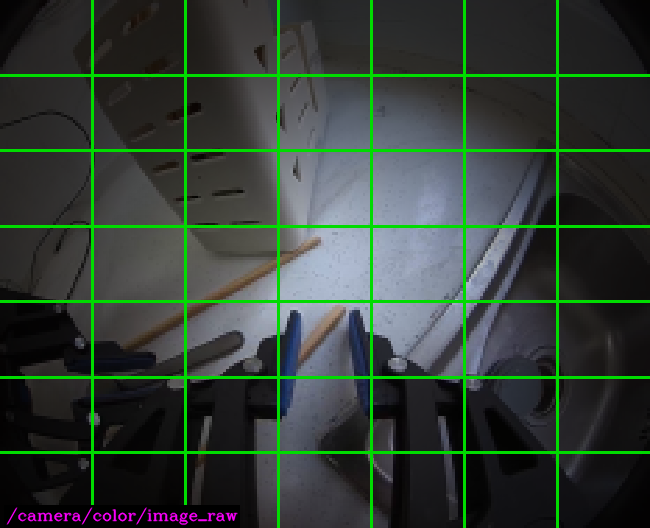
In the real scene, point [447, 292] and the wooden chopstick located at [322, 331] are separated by 75 millimeters, point to point.
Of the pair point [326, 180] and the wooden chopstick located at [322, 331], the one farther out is point [326, 180].
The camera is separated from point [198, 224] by 143 millimeters.
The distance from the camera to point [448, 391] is 68 millimeters.
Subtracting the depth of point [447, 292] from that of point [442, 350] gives -20 millimeters.
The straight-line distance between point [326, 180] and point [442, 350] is 150 millimeters.
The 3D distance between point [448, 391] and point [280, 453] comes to 90 millimeters.
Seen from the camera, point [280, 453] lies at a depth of 97 millimeters.
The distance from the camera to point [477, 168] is 180 millimeters.
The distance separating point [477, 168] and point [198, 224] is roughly 223 millimeters.
